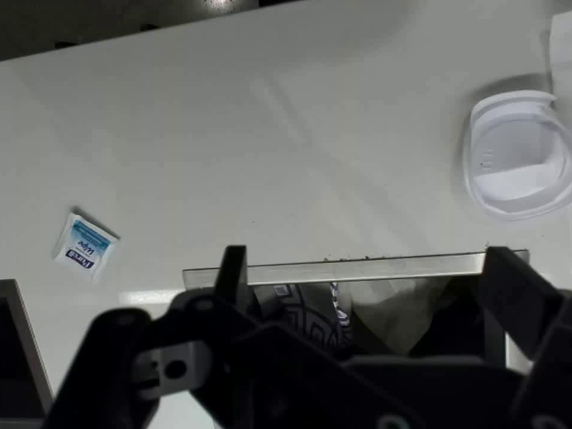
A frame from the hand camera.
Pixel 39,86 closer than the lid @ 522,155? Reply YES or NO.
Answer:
NO
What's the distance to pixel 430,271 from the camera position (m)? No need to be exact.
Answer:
0.35 m
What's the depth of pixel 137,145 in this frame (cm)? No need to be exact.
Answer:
38 cm
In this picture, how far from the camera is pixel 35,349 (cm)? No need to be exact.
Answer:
47 cm
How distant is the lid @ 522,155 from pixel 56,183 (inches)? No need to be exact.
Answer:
15 in
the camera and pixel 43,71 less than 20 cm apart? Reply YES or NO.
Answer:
NO
